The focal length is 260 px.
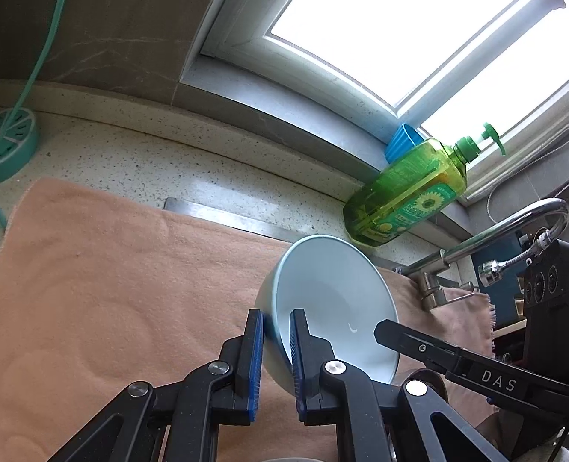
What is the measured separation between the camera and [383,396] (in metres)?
0.065

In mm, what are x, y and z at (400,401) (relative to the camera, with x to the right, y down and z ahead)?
(36, 51, 62)

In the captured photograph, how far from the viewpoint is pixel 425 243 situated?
22.70 inches

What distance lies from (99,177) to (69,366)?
212 millimetres

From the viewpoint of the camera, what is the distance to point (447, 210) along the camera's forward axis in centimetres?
54.7

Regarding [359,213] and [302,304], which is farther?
[359,213]

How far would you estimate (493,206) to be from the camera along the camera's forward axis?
0.576m

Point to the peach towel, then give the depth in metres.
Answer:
[111,290], 0.178 metres

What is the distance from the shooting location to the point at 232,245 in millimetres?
265

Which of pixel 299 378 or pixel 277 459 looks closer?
pixel 299 378

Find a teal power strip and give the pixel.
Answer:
(10, 145)

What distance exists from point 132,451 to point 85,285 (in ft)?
0.594

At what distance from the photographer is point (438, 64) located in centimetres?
35.6

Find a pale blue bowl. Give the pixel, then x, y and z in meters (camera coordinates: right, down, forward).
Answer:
[333, 303], at (0.036, 0.052, 0.183)

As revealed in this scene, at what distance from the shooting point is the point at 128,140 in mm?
292

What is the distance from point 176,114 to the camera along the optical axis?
29.4 cm

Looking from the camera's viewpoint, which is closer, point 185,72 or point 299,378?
point 299,378

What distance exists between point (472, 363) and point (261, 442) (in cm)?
18.5

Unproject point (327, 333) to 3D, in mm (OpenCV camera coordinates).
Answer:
(31, 71, 172)

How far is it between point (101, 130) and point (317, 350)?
367mm
